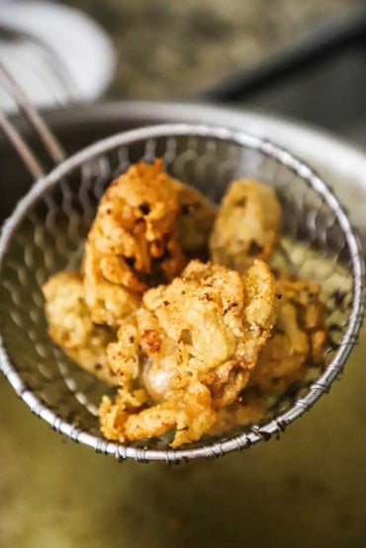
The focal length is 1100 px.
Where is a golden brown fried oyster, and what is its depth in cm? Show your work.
Pixel: (189, 352)
Edge pixels: (116, 438), (262, 263)
Span in pixels = √((262 − 116)² + (438 − 263)²) = 228 px
Real span ≈ 7.2 cm
Distance from the camera = focal length × real span / span in pixels = 1100 × 7.2 / 228 = 34.7 cm
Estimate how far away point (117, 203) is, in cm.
37.3
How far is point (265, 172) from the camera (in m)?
0.456
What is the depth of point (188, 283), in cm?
35.3
